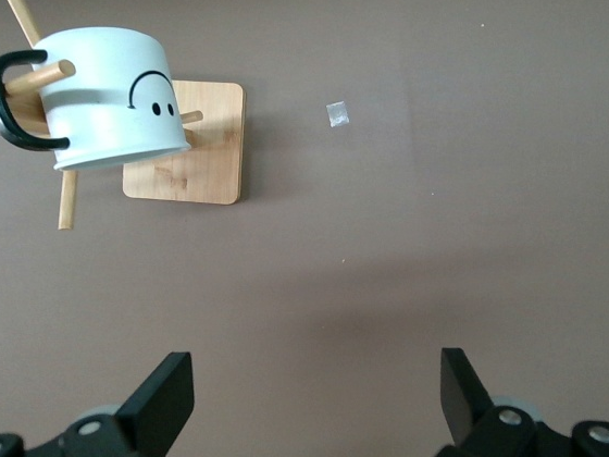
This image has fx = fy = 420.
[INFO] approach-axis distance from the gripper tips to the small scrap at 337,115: 403 mm
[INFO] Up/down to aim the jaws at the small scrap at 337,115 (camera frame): up
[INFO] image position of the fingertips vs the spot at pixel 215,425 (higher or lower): higher
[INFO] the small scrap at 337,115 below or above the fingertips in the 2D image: above
